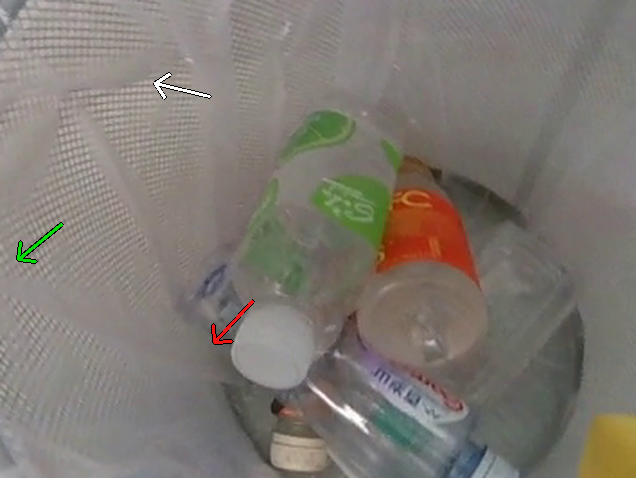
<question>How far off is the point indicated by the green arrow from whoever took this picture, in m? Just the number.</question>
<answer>0.220</answer>
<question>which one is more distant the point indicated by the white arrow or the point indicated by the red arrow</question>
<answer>point indicated by the red arrow</answer>
